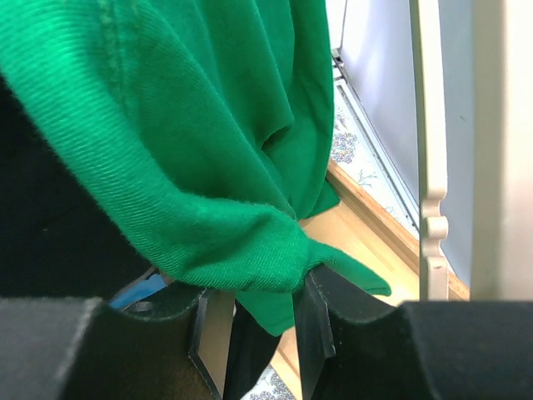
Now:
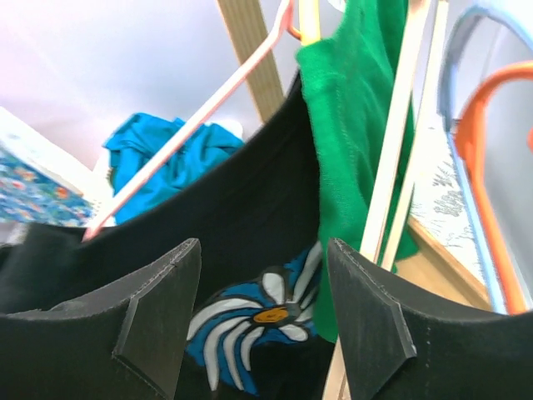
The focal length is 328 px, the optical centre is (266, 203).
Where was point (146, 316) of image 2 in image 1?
on the gripper
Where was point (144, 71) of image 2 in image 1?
out of view
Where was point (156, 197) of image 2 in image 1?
out of view
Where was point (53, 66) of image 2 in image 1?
out of view
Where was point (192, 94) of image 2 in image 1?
out of view
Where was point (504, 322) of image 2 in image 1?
on the gripper
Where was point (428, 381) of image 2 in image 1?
on the gripper
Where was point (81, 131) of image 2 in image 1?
out of view
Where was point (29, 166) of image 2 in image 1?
out of view
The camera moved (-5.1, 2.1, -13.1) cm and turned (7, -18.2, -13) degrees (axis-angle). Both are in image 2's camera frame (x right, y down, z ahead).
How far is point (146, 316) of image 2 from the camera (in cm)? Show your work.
In image 1: it moves with the camera, so can't triangulate
Depth by eye ≈ 8.3 cm
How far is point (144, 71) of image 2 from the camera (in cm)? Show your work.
In image 1: out of view, so can't triangulate
Depth by eye ≈ 64.8 cm
